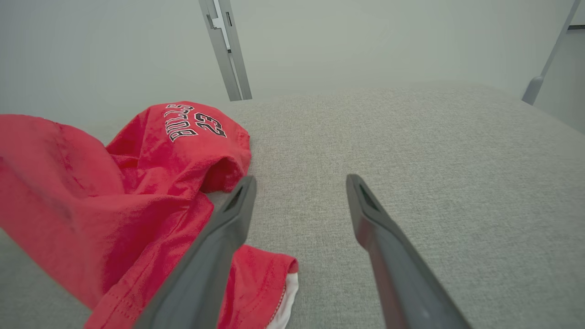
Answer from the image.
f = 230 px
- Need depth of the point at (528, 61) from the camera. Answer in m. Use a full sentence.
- From the viewpoint of this photo, the point at (528, 61) is 0.662 metres away.
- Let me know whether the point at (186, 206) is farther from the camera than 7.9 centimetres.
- Yes.
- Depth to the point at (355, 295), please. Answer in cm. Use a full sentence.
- Seen from the camera, the point at (355, 295) lies at a depth of 14.9 centimetres.
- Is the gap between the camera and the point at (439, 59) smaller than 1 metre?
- Yes.
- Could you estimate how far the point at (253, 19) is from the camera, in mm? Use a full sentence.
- The point at (253, 19) lies at roughly 614 millimetres from the camera.
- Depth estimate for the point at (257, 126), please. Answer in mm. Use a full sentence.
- The estimated depth of the point at (257, 126) from the camera is 324 millimetres.
